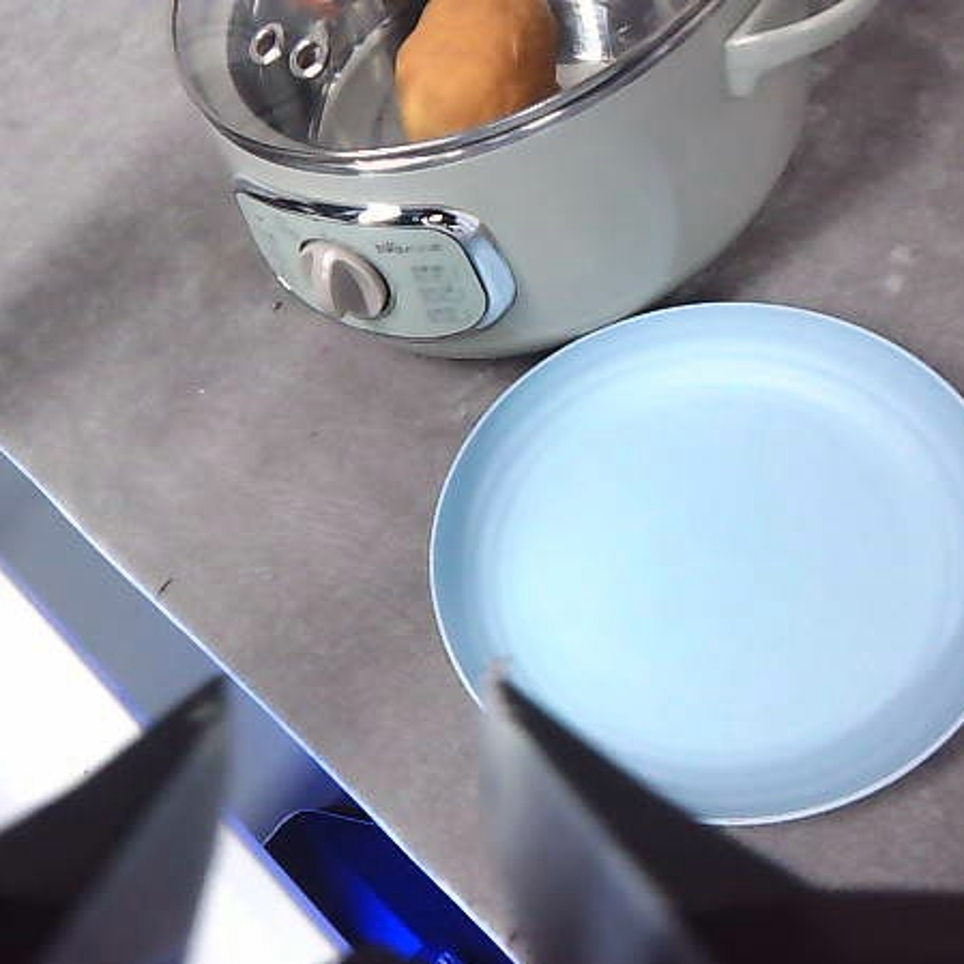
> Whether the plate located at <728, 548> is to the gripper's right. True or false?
True.
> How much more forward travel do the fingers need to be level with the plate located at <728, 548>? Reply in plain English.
Along the tool axis, the plate located at <728, 548> sits beyond the tool tip by 219 millimeters.
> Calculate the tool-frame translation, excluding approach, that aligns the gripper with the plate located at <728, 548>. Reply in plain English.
To center the plate located at <728, 548> on the tool axis, the gripper moves 139 millimeters right and 72 millimeters down.
